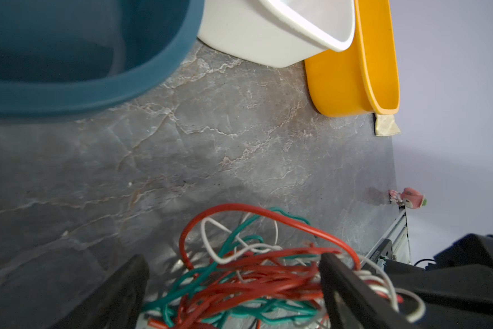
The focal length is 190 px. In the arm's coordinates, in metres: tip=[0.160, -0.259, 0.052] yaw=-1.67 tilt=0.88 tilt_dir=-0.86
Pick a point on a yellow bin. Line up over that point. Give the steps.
Yellow bin: pixel (353, 81)
Going straight down, the gripper lands at: (187, 247)
Error right in the picture ≈ 0.148 m
Error up in the picture ≈ 0.133 m
Picture right, in the arm's axes = (cos(yaw), sin(yaw)) = (cos(-1.67), sin(-1.67)) = (-0.099, -0.995)
Picture up, in the arm's axes = (-sin(yaw), cos(yaw)) = (0.995, -0.099)
Move = error right · picture right + error up · picture up = 0.148 · (-0.099, -0.995) + 0.133 · (0.995, -0.099) = (0.118, -0.160) m
New position = tip + move = (0.160, -0.259) + (0.118, -0.160) = (0.278, -0.419) m
Distance to move = √(0.118² + (-0.160)²) = 0.199 m
Lined up before the move (within 0.02 m)? 0.199 ≥ 0.02, so no
